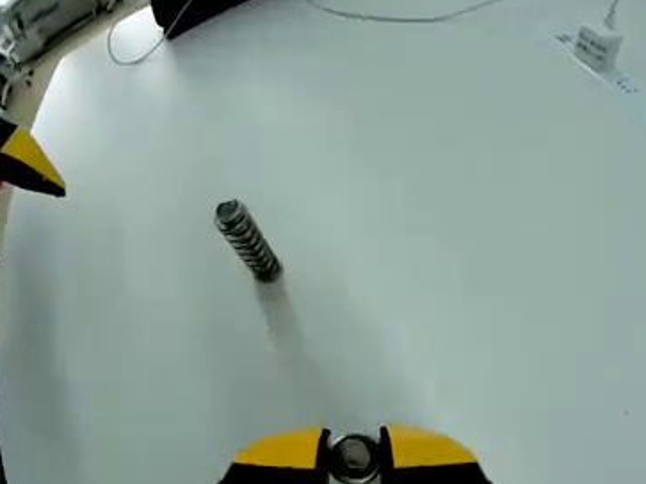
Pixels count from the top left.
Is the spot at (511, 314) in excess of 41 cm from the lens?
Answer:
Nope
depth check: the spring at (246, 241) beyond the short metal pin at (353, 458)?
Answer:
Yep
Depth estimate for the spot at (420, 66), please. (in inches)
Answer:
Roughly 10.8 in
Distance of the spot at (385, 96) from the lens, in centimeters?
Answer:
Roughly 25.9 cm
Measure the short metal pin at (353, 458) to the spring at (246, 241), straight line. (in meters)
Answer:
Roughly 0.103 m
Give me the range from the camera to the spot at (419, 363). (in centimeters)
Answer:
Roughly 16.2 cm
